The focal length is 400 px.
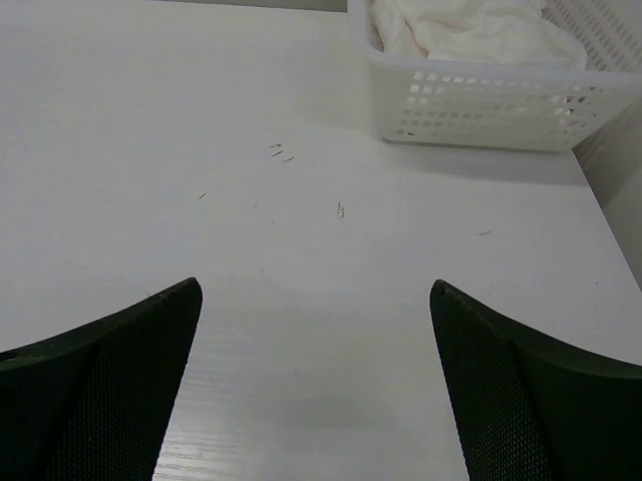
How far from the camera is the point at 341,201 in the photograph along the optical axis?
0.33 metres

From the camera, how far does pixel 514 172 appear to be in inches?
13.96

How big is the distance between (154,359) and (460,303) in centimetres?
8.9

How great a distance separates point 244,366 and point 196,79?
31.3 centimetres

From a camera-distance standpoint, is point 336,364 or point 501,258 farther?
point 501,258

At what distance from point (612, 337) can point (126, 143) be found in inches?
16.39

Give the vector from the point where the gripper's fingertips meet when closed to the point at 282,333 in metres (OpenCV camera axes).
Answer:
(-0.025, 0.044, 0.109)

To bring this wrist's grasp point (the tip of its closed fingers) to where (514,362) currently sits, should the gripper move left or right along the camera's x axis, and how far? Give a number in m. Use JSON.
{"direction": "right", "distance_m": 0.044}

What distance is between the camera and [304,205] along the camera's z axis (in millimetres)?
321

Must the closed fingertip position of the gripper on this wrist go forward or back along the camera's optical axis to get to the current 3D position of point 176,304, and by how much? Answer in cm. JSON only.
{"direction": "back", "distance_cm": 2.4}

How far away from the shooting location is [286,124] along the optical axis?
378 mm

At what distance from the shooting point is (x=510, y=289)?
0.28 m

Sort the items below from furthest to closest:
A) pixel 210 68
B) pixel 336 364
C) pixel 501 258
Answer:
pixel 210 68, pixel 501 258, pixel 336 364

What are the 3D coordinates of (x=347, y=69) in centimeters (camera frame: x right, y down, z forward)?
(2.0, -18.7, 43.6)

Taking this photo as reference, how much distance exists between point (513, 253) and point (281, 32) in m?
0.37

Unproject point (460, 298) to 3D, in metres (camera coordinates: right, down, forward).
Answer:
(0.040, 0.019, 0.121)

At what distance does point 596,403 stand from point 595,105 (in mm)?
339

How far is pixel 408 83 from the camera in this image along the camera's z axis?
0.990 ft

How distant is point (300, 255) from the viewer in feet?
0.96

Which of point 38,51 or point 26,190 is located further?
point 38,51

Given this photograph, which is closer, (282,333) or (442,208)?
(282,333)

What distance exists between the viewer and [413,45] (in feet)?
1.39

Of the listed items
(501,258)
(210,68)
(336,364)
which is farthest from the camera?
(210,68)

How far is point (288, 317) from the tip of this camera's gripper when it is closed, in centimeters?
12.3

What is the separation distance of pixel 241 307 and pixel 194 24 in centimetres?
39.0

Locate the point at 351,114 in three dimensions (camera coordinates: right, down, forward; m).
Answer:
(0.021, -0.122, 0.391)

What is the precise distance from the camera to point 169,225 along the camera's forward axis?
0.30 metres
